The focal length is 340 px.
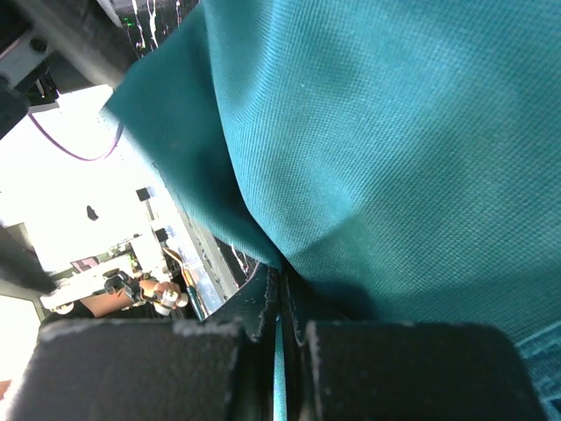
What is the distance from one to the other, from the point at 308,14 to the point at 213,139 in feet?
0.167

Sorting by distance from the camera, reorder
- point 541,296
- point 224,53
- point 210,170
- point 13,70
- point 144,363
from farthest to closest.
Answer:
point 13,70, point 210,170, point 224,53, point 541,296, point 144,363

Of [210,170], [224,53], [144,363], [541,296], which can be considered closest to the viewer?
[144,363]

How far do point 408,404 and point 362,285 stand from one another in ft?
0.207

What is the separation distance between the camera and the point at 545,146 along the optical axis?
54mm

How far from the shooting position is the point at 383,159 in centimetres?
7.2

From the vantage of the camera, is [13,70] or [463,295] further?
[13,70]

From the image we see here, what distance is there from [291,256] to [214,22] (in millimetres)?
66

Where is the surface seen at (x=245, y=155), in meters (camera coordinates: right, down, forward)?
(-0.010, -0.016, 0.092)

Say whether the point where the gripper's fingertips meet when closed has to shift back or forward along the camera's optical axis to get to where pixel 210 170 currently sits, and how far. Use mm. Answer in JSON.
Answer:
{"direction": "back", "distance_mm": 38}

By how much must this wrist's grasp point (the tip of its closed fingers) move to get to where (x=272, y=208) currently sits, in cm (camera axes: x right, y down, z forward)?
(-0.2, -2.1, -5.2)

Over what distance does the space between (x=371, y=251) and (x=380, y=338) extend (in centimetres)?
5.3

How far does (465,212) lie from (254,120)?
0.052m

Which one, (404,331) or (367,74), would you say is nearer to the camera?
(404,331)

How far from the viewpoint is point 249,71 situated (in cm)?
8.3

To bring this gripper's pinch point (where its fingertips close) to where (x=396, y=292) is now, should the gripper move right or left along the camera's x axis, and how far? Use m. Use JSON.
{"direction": "right", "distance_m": 0.029}

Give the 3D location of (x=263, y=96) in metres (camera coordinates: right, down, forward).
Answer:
(-0.005, -0.028, 0.082)

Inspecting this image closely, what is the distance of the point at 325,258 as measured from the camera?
9.7 centimetres

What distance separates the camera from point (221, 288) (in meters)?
0.353

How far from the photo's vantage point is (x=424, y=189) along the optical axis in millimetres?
69

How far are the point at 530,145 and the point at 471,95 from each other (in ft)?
0.041

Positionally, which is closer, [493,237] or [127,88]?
[493,237]

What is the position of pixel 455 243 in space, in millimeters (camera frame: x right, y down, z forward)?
(35, 6, 69)

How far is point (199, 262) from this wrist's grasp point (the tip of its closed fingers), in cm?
30.3

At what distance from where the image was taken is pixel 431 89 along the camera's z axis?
0.060 meters

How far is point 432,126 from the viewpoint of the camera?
63mm

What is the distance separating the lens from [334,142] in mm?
80
